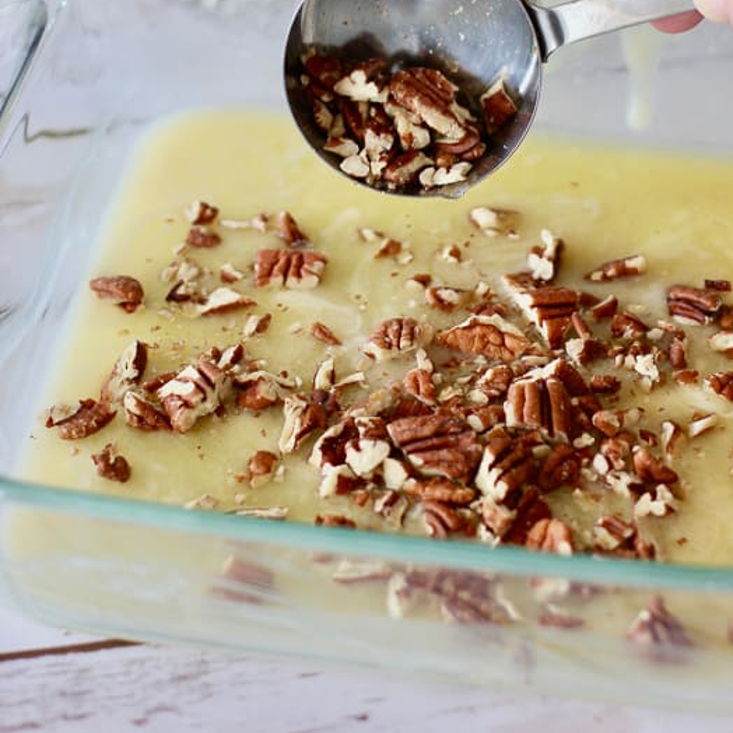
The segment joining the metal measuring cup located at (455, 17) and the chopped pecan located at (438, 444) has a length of 4.2 inches.
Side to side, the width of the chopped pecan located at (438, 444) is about 0.6 inches.
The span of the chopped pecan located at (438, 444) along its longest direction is 0.9 inches.
